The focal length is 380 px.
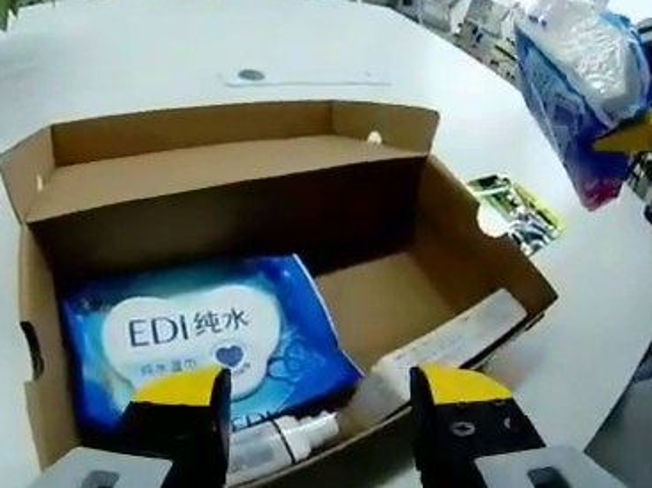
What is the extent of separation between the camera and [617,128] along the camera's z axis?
14.9cm

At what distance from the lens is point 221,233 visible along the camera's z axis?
0.236m

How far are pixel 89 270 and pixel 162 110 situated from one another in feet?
0.573

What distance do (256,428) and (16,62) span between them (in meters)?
0.658

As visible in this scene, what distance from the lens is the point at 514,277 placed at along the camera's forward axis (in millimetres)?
242

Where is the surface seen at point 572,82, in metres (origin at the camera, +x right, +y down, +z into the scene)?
(0.128, -0.079, 0.149)

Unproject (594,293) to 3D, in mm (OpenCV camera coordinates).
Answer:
(318, 68, 361)

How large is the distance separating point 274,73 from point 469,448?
0.557 meters

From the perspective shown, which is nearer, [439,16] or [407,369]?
[407,369]

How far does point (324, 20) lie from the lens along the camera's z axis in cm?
79.6

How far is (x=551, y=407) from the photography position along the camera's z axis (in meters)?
0.256

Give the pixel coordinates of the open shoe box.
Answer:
(276, 164)

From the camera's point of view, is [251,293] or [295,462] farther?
[251,293]

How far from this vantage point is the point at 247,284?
243 millimetres

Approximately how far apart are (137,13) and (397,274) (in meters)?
0.763

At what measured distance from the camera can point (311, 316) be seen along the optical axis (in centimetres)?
23.8

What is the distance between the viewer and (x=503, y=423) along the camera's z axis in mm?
76

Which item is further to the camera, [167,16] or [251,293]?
[167,16]

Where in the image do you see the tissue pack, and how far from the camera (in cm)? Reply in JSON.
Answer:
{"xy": [578, 87], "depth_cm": 14.7}
